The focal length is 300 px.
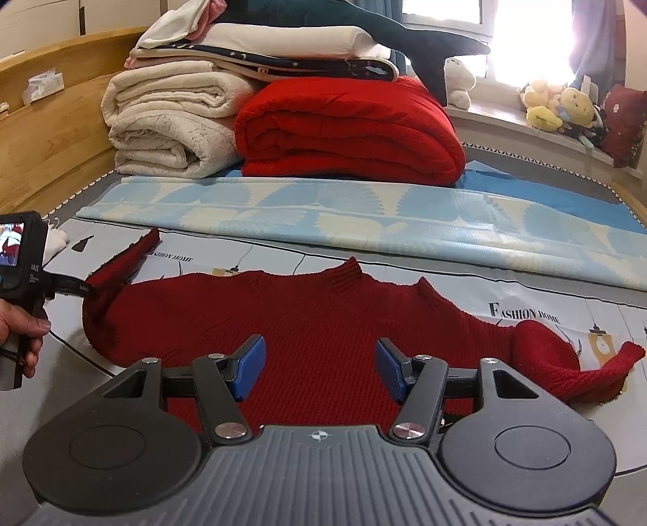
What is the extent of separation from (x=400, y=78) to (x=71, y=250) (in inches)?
37.25

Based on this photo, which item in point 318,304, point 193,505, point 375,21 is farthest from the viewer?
point 375,21

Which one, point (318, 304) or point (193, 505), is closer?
point (193, 505)

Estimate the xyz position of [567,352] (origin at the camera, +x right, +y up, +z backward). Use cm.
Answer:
(28.8, -9.3, -25.7)

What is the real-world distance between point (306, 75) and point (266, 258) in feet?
1.68

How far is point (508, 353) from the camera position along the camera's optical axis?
305 millimetres

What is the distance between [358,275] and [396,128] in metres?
0.36

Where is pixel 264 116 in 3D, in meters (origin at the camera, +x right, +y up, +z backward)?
(-0.132, 0.366, -0.633)

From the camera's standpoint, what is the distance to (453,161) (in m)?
0.61

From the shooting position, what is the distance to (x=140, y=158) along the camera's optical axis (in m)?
0.83

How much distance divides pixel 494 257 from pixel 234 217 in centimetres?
48.9

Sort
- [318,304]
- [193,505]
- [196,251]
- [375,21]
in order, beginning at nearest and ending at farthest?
[193,505]
[318,304]
[196,251]
[375,21]

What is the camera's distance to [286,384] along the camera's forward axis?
1.000 feet

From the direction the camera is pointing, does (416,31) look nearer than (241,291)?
No

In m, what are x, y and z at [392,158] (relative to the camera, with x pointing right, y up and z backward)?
(0.164, 0.259, -0.640)

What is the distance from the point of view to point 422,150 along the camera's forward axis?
23.32 inches

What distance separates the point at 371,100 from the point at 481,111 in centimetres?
69.5

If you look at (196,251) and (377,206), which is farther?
(377,206)

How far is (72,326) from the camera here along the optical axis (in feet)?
1.20

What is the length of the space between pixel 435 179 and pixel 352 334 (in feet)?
1.53

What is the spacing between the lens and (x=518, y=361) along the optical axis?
262 mm

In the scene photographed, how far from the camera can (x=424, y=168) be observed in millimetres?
628

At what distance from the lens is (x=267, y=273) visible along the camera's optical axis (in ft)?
1.41
